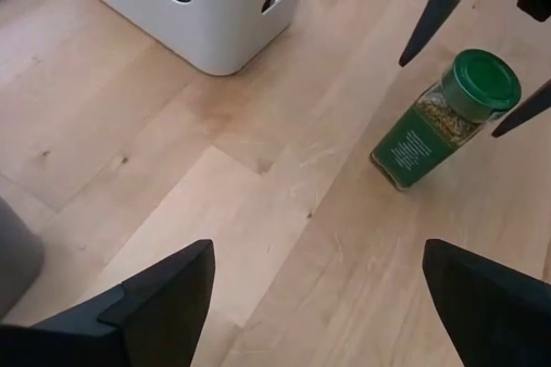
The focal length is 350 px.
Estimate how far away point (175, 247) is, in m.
0.23
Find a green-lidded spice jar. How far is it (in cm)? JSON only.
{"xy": [473, 96], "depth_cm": 19.6}
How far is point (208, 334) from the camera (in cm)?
21.5
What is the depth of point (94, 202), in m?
0.23
